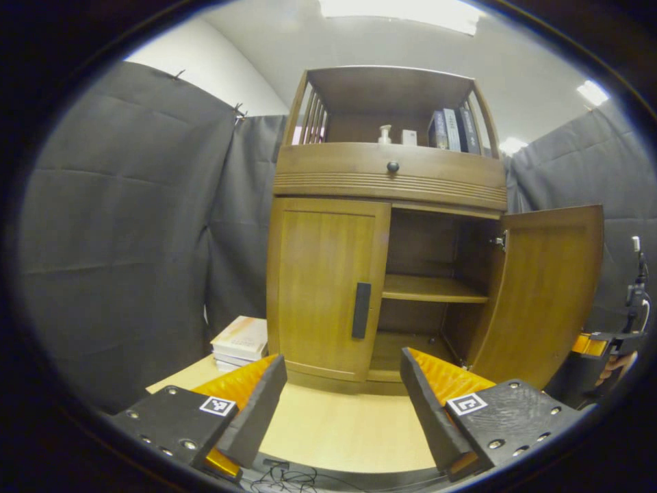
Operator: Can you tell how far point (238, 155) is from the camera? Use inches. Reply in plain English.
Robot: Depth: 32.7 inches.
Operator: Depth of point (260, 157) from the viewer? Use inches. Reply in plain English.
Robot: Around 32.1 inches.
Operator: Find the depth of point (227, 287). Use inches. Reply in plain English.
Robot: Point (227, 287) sits about 33.0 inches away.
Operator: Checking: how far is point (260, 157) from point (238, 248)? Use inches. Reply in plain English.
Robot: Roughly 17.1 inches in a straight line.
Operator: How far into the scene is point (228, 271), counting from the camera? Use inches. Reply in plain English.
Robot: Estimated at 32.9 inches.
